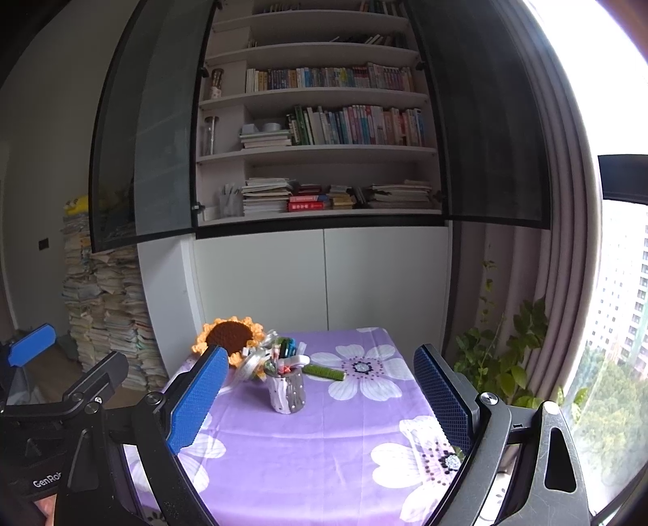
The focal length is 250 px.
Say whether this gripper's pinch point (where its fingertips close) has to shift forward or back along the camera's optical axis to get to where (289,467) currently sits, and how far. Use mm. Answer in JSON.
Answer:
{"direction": "forward", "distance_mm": 173}

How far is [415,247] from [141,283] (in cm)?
122.1

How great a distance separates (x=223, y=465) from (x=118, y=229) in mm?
1184

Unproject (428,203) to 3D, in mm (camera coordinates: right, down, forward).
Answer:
(481, -333, 1025)

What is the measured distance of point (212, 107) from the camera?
83.4 centimetres

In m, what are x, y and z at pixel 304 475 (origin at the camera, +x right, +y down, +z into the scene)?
(-0.026, 0.299, 0.288)

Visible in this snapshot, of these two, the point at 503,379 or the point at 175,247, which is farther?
the point at 175,247

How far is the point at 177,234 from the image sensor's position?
76.1cm

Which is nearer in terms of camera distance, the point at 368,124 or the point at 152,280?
the point at 152,280

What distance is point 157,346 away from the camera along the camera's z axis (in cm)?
102.8

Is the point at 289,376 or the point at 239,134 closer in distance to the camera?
the point at 289,376

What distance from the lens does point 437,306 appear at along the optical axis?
39.97 inches

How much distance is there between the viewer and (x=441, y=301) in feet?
3.315

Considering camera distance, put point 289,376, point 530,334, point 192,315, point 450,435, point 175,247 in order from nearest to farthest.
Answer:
point 450,435, point 289,376, point 530,334, point 175,247, point 192,315

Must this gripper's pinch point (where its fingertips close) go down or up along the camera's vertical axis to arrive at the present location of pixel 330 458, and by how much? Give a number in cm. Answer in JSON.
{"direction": "down", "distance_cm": 25.2}

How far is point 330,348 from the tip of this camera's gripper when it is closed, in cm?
57.3

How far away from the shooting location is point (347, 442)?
13.90 inches

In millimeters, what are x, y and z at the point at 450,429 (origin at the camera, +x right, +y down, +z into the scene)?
(48, 57, 72)

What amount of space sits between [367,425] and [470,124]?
98.6 cm

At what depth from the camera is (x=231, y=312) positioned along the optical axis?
97.4 centimetres

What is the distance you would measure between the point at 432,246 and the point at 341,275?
396mm

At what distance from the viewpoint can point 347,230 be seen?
0.918 metres

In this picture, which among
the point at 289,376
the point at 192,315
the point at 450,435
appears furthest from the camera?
the point at 192,315

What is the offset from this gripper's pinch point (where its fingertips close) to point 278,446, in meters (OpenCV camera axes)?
(-0.075, 0.249, 0.216)

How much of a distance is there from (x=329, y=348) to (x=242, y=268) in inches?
18.74

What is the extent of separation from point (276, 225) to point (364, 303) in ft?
1.523

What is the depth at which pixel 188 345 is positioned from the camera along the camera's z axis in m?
0.931
